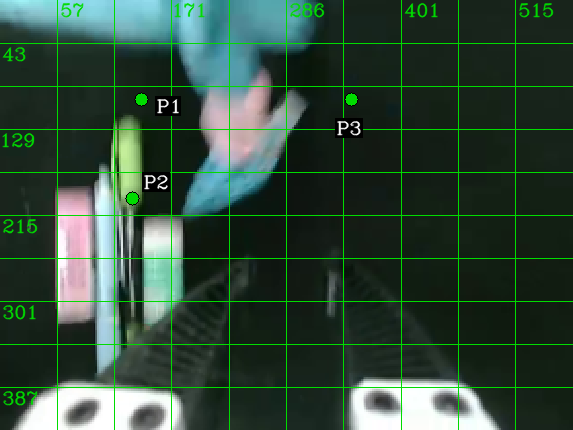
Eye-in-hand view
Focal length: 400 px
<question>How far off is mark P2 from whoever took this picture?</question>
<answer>0.21 meters.</answer>
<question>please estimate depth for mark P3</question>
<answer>0.24 meters.</answer>
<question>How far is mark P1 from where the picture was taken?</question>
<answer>0.23 meters.</answer>
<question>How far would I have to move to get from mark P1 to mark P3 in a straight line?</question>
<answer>0.12 meters.</answer>
